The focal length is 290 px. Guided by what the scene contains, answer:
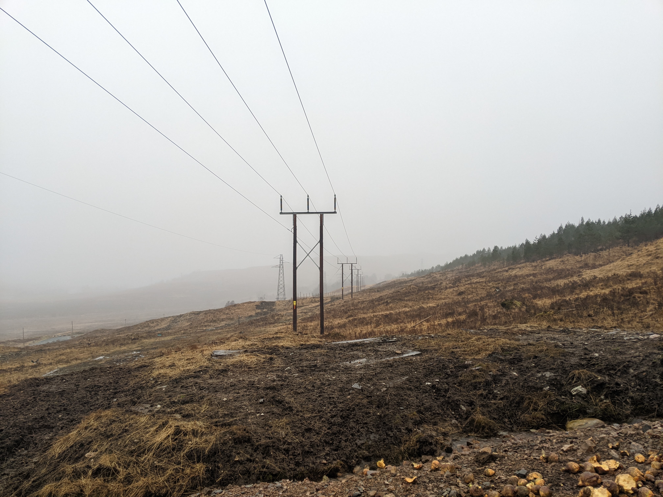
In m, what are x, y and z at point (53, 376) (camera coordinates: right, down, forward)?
(-12.50, 5.76, 13.24)

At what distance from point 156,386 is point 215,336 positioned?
18239mm

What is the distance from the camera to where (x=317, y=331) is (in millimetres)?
20422

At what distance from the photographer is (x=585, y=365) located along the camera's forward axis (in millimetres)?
7480

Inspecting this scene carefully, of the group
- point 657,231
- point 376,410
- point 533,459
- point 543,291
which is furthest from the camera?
point 657,231

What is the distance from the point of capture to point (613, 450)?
4273 millimetres

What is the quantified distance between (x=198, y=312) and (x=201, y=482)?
51755 millimetres

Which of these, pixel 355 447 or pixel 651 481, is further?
pixel 355 447

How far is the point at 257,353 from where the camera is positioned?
42.7ft

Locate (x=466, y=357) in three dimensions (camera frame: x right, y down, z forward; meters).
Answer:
(4.43, 3.58, 9.65)

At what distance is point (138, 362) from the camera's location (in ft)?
47.7

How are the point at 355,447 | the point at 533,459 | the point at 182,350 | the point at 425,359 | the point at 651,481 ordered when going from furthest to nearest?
the point at 182,350, the point at 425,359, the point at 355,447, the point at 533,459, the point at 651,481

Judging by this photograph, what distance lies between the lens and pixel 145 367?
12562 millimetres

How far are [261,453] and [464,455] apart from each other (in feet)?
11.7

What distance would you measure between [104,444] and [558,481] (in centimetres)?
766

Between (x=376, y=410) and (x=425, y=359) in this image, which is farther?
(x=425, y=359)

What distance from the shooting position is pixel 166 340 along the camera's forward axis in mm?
26891

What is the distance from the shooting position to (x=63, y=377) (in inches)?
492

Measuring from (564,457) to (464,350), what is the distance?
633cm

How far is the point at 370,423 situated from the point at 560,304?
17421 millimetres

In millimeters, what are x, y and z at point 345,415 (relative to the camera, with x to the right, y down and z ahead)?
(312, 3716, 6535)

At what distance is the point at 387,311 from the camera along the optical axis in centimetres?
2980

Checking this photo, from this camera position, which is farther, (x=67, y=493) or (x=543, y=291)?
(x=543, y=291)
